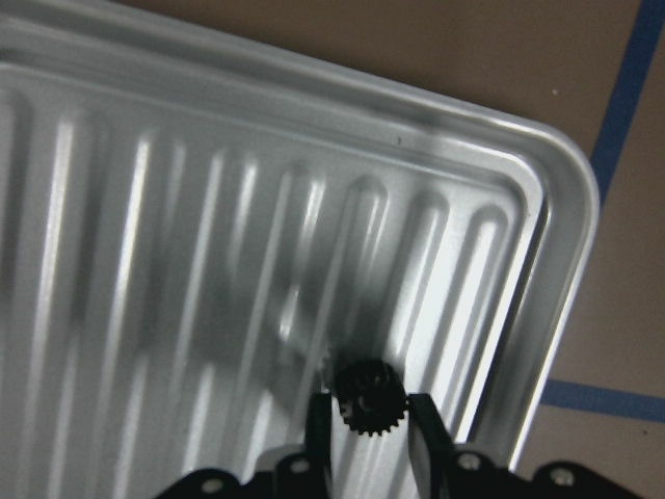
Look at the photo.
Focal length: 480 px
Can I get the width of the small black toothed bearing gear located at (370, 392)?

20 mm

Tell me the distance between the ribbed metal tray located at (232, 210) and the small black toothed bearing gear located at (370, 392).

69 mm

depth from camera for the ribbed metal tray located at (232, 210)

142 mm

